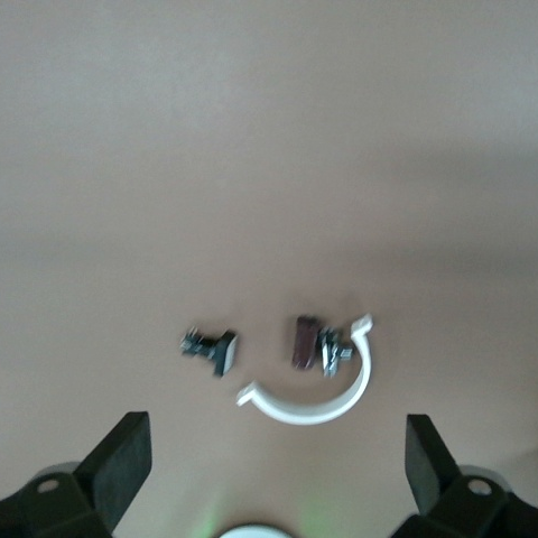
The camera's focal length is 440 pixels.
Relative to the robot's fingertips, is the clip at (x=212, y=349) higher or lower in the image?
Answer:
higher
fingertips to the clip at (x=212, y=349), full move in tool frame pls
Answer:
left: 104 mm, then down: 62 mm, then forward: 363 mm
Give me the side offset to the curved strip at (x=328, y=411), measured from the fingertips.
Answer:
right: 41 mm
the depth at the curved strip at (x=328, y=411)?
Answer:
about 567 mm
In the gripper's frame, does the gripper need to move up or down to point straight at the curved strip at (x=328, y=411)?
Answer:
down
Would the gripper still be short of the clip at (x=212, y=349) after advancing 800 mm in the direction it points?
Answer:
no
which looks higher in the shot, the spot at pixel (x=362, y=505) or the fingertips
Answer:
the fingertips
